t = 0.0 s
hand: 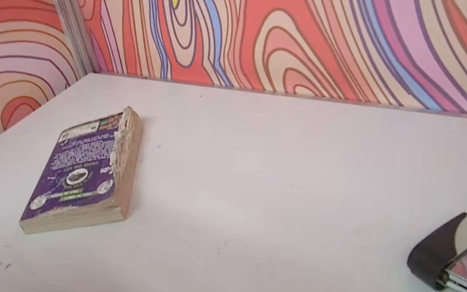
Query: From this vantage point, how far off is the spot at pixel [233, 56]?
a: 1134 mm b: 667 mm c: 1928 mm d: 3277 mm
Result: b
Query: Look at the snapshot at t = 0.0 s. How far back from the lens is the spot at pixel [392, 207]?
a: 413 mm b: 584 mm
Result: a
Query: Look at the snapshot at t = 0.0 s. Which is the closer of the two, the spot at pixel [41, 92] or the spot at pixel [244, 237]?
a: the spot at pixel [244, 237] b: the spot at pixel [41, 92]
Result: a
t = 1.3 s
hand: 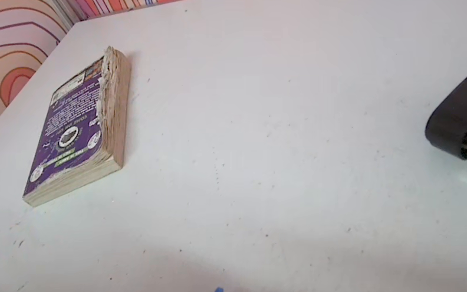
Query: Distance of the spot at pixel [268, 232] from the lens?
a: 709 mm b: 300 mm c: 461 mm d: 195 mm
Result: b
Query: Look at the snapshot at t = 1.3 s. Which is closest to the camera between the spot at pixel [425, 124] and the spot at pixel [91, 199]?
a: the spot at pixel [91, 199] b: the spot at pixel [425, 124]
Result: b
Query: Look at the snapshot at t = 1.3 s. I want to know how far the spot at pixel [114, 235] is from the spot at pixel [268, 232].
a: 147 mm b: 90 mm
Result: a
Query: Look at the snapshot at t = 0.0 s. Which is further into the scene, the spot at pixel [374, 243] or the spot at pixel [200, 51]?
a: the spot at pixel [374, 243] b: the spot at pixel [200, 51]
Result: b
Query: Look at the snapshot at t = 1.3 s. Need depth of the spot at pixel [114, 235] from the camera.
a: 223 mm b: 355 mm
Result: b
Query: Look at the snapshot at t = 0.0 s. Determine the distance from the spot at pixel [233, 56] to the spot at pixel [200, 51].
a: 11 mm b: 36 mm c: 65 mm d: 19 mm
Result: c
